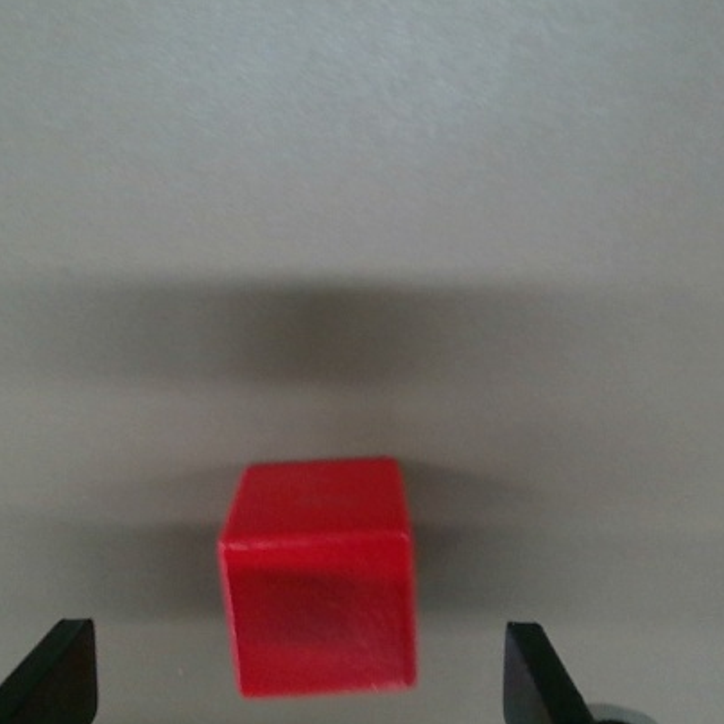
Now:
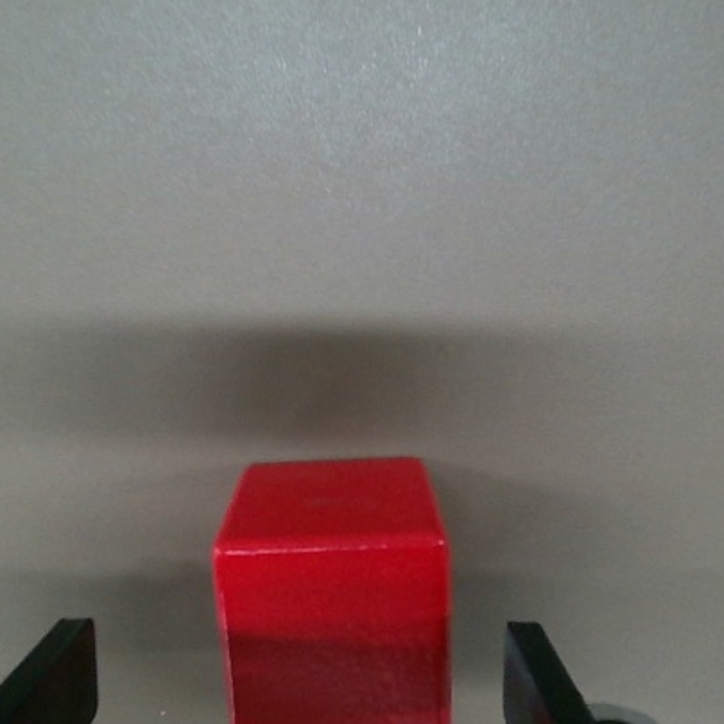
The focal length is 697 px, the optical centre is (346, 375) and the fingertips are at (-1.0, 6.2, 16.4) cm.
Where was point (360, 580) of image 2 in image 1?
[339, 568]
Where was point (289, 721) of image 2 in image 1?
[285, 680]
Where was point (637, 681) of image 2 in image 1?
[622, 638]
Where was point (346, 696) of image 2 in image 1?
[331, 660]
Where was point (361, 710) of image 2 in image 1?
[343, 671]
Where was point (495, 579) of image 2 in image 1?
[482, 531]
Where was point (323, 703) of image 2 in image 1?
[312, 666]
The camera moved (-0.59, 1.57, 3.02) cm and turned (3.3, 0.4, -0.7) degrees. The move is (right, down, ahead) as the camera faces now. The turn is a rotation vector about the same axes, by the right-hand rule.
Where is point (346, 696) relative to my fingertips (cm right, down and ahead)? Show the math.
Match in image 1: (331, 660)
Lens distortion: small
With the camera's turn undone = (331, 660) rotated by (-3.3, -0.4, 0.7) degrees = (322, 708)
Disparity in x = 322 - 346 = -24 px
Pixels from centre = 322 - 346 = -24 px
Depth = (focal length * move right - pixels from centre * move ahead) / disparity = (697 * (-0.59) - (-24) * 3.02) / (-24) = (-411.23 - (-72.48)) / (-24) = -338.75 / (-24) = 14.1 cm
Right of the camera = (x - centre x) * depth / focal length = (346 - 346) * 14.1 / 697 = 0.0 cm
Down from the camera = (y - centre y) * depth / focal length = (696 - 375) * 14.1 / 697 = 6.5 cm
Offset = (right, down, depth) - fingertips = (0.0, 6.5, 14.1) - (-1.0, 6.2, 16.4) = (1.0, 0.3, -2.3) cm
Is that point where the fingertips would close? yes
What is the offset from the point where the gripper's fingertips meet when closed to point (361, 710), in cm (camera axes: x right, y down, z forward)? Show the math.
Match in image 1: (343, 671)
Lens distortion: small
With the camera's turn undone = (343, 671) rotated by (-3.3, -0.4, 0.7) degrees = (334, 720)
Disparity in x = 334 - 361 = -27 px
Pixels from centre = 334 - 346 = -12 px
Depth = (focal length * move right - pixels from centre * move ahead) / disparity = (697 * (-0.59) - (-12) * 3.02) / (-27) = (-411.23 - (-36.24)) / (-27) = -374.99 / (-27) = 13.9 cm
Right of the camera = (x - centre x) * depth / focal length = (361 - 346) * 13.9 / 697 = 0.3 cm
Down from the camera = (y - centre y) * depth / focal length = (710 - 375) * 13.9 / 697 = 6.7 cm
Offset = (right, down, depth) - fingertips = (0.3, 6.7, 13.9) - (-1.0, 6.2, 16.4) = (1.3, 0.5, -2.5) cm
Is that point where the fingertips would close? maybe
